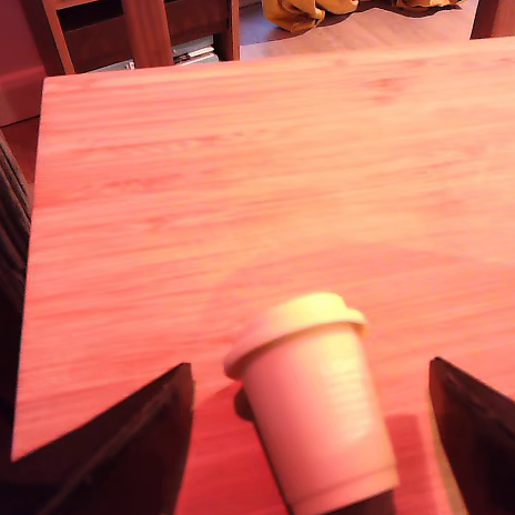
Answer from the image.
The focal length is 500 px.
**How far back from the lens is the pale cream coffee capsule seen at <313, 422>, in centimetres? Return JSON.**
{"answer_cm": 11}

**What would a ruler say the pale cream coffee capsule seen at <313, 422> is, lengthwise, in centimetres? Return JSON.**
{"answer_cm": 4}

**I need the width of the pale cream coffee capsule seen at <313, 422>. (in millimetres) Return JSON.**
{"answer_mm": 28}

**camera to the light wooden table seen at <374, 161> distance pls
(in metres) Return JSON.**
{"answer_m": 0.20}

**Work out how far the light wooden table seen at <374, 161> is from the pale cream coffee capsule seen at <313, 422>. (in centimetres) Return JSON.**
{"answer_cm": 12}

